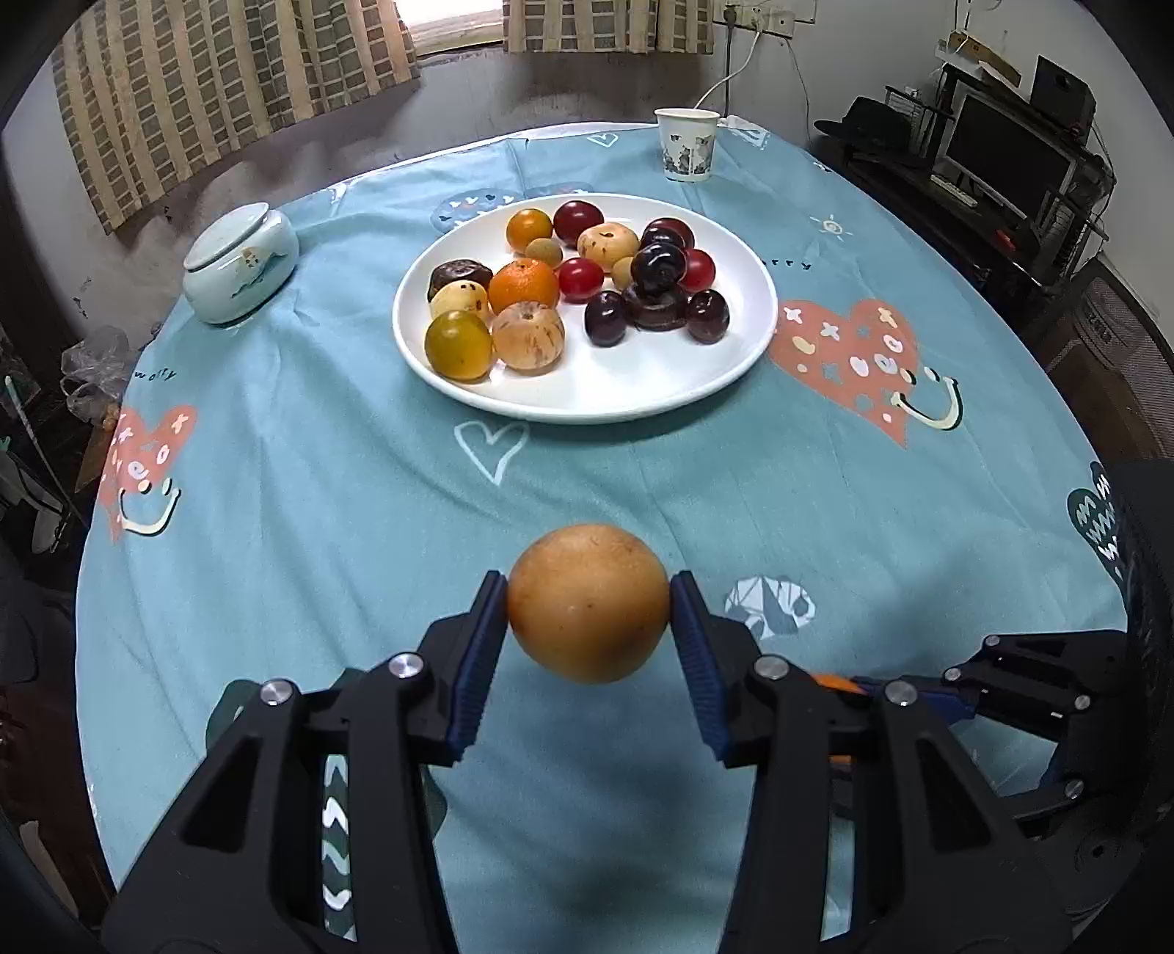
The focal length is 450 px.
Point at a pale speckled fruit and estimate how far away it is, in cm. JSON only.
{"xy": [528, 337], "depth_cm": 23.6}
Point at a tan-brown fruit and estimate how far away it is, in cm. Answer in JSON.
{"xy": [589, 604], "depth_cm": 10.6}
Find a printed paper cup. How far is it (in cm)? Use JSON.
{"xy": [685, 144], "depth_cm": 38.4}
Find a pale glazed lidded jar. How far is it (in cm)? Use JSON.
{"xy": [241, 263], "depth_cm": 29.1}
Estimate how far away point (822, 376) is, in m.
0.27
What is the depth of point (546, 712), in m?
0.17
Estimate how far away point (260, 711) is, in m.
0.06
